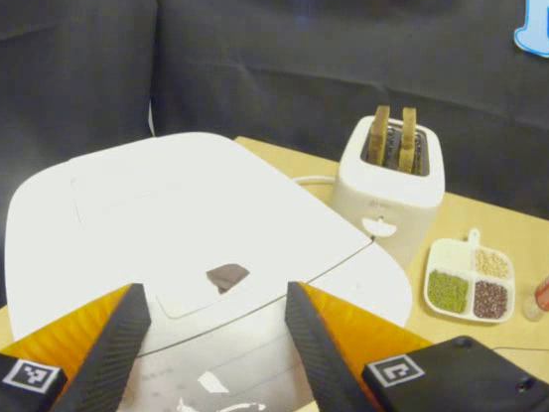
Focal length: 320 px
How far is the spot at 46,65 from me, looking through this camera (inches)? The spot at 46,65 sits about 15.7 in away.
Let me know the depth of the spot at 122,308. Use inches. Looks like 4.6 in.
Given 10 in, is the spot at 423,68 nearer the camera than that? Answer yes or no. No.
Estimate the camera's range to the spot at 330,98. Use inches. The spot at 330,98 sits about 24.1 in away.
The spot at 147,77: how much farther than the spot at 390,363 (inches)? About 21.1 in further away.
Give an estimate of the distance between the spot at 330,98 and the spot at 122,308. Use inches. 23.8 in or so.
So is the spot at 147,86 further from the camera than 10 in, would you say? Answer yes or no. Yes.
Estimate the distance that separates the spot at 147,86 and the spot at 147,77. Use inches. 1.0 in or so.
